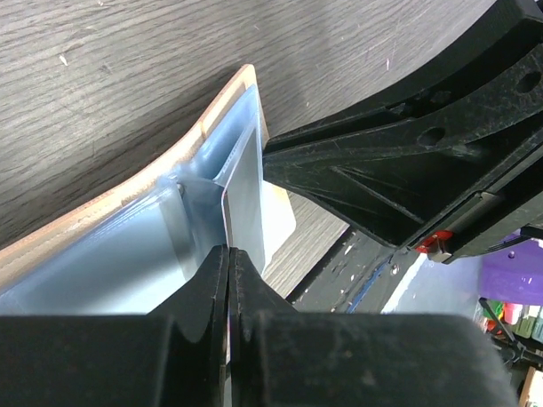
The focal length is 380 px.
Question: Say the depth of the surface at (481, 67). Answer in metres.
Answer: About 0.16 metres

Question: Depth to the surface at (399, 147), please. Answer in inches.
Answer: About 6 inches

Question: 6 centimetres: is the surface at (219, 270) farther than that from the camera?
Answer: Yes

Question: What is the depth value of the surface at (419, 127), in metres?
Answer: About 0.15 metres

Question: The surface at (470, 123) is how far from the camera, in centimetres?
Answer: About 14 centimetres

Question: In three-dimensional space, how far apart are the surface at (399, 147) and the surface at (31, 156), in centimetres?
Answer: About 13 centimetres

